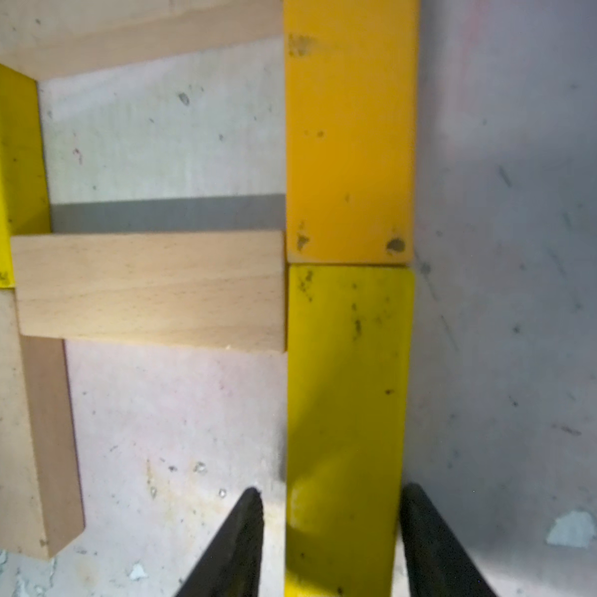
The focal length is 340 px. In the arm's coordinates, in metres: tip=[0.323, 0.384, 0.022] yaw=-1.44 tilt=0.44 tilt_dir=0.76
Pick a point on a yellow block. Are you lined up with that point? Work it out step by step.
Yellow block: at (350, 305)
Spot straight below the gripper: (324, 499)
Offset right in the image ≈ 0.009 m
Offset up in the image ≈ 0.053 m
Image right, in the arm's axes = (cos(yaw), sin(yaw)) = (cos(-1.44), sin(-1.44)) = (0.130, -0.991)
Image up, in the arm's axes = (-sin(yaw), cos(yaw)) = (0.991, 0.130)
Move = offset right * image right + offset up * image up = 0.009 * (0.130, -0.991) + 0.053 * (0.991, 0.130) = (0.054, -0.002) m
Target = tip + move = (0.323, 0.384) + (0.054, -0.002) = (0.377, 0.382) m
Distance to move = sqrt(0.054^2 + (-0.002)^2) = 0.054 m
Lined up (within 0.02 m)? 0.054 >= 0.02, so no
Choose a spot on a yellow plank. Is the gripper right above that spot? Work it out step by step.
Yellow plank: at (350, 40)
Spot straight below the gripper: (324, 499)
Offset right in the image ≈ 0.008 m
Offset up in the image ≈ 0.106 m
Image right, in the arm's axes = (cos(yaw), sin(yaw)) = (cos(-1.44), sin(-1.44)) = (0.130, -0.991)
Image up, in the arm's axes = (-sin(yaw), cos(yaw)) = (0.991, 0.130)
Move = offset right * image right + offset up * image up = 0.008 * (0.130, -0.991) + 0.106 * (0.991, 0.130) = (0.106, 0.006) m
Target = tip + move = (0.323, 0.384) + (0.106, 0.006) = (0.429, 0.390) m
Distance to move = sqrt(0.106^2 + 0.006^2) = 0.106 m
Lined up (within 0.02 m)? 0.106 >= 0.02, so no
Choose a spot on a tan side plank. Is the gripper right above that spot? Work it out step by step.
Tan side plank: at (191, 289)
Spot straight below the gripper: (324, 499)
Offset right in the image ≈ -0.035 m
Offset up in the image ≈ 0.055 m
Image right, in the arm's axes = (cos(yaw), sin(yaw)) = (cos(-1.44), sin(-1.44)) = (0.130, -0.991)
Image up, in the arm's axes = (-sin(yaw), cos(yaw)) = (0.991, 0.130)
Move = offset right * image right + offset up * image up = -0.035 * (0.130, -0.991) + 0.055 * (0.991, 0.130) = (0.050, 0.042) m
Target = tip + move = (0.323, 0.384) + (0.050, 0.042) = (0.373, 0.426) m
Distance to move = sqrt(0.050^2 + 0.042^2) = 0.065 m
Lined up (within 0.02 m)? 0.065 >= 0.02, so no
